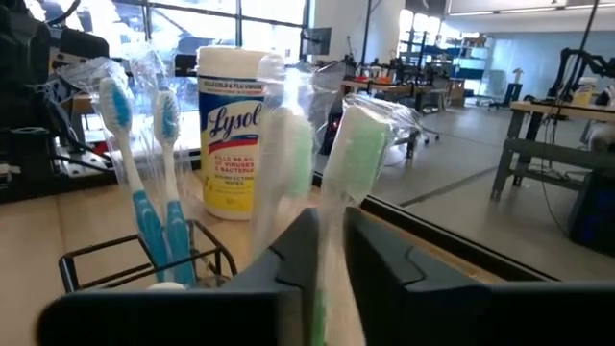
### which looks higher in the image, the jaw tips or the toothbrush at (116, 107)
The toothbrush at (116, 107)

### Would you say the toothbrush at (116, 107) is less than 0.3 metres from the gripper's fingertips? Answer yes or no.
Yes

